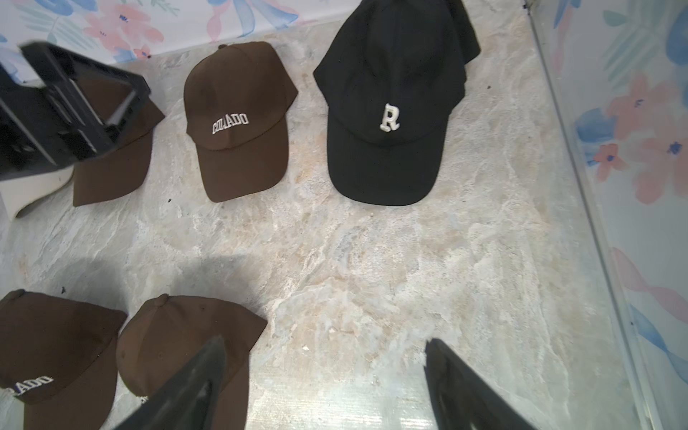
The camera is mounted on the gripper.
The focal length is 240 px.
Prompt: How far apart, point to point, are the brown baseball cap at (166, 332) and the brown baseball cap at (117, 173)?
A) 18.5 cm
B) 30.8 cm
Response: B) 30.8 cm

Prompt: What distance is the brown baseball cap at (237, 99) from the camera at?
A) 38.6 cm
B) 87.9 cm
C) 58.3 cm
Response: A) 38.6 cm

